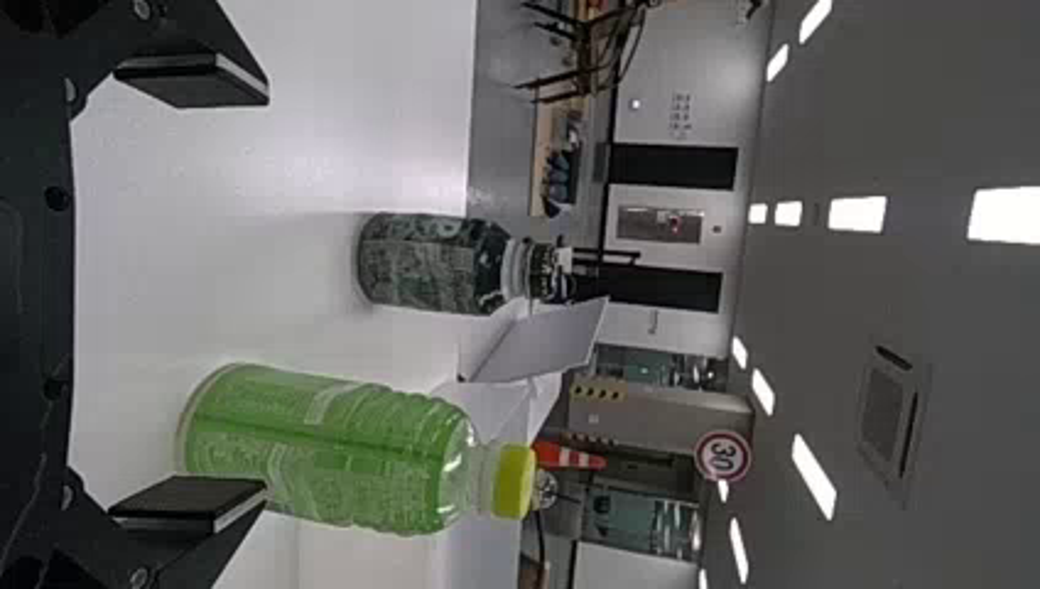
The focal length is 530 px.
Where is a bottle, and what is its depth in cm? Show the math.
Pixel: (369, 460)
Edge pixels: (181, 427), (530, 482)
Span in pixels = √((530 − 181)² + (482 − 427)²) = 353 px
Physical span ≈ 15.5 cm
Depth = focal length × physical span ÷ span in pixels = 530 × 15.5 ÷ 353 = 23.3 cm
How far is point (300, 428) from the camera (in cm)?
22.2
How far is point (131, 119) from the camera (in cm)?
19.9
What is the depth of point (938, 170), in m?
3.28
